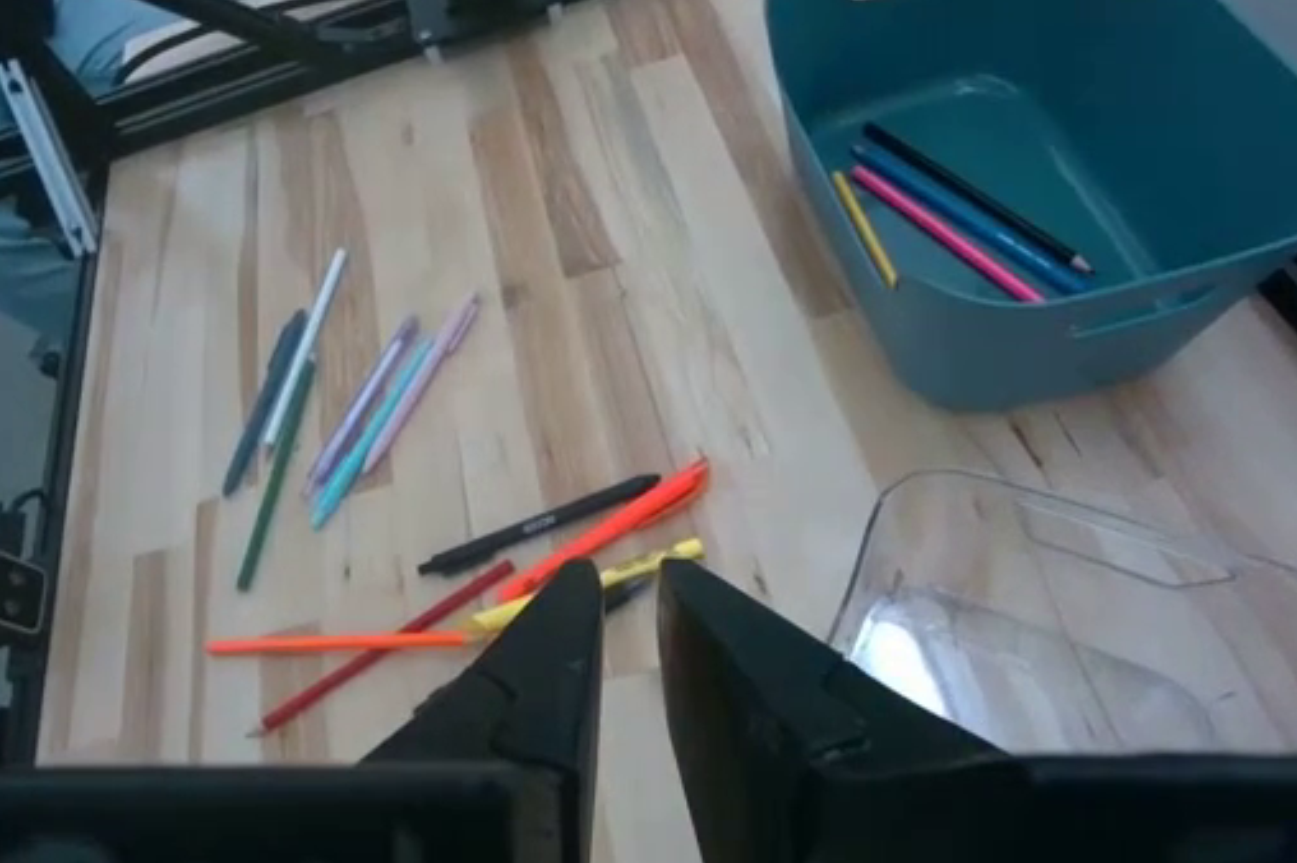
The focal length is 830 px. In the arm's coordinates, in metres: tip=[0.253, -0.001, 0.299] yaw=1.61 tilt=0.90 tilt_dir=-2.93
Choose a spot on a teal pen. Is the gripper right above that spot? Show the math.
Teal pen: at (348, 471)
Going straight down, the gripper lands at: (713, 824)
Gap right in the image ~ -0.201 m
Gap up in the image ~ 0.201 m
Image right, in the arm's axes = (cos(yaw), sin(yaw)) = (cos(1.61), sin(1.61)) = (-0.039, 0.999)
Image up, in the arm's axes = (-sin(yaw), cos(yaw)) = (-0.999, -0.039)
Move = gap right * image right + gap up * image up = -0.201 * (-0.039, 0.999) + 0.201 * (-0.999, -0.039) = (-0.193, -0.209) m
Target = tip + move = (0.253, -0.001) + (-0.193, -0.209) = (0.060, -0.210) m
Distance to move = sqrt((-0.193)**2 + (-0.209)**2) = 0.284 m
Lined up (within 0.02 m)? 0.284 >= 0.02, so no
